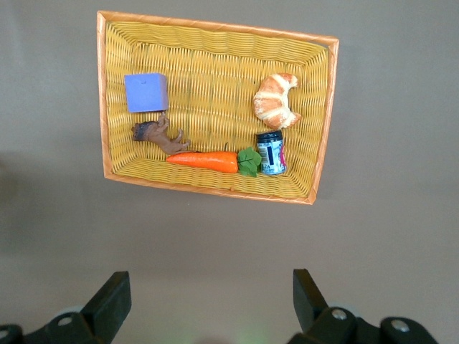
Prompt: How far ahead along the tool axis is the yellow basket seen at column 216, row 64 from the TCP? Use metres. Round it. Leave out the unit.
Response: 0.38

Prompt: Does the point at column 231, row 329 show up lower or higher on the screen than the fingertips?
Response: lower

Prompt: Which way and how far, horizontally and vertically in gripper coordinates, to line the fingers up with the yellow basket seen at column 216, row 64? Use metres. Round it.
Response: left: 0.01, then up: 0.22

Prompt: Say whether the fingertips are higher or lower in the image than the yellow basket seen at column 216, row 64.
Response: lower

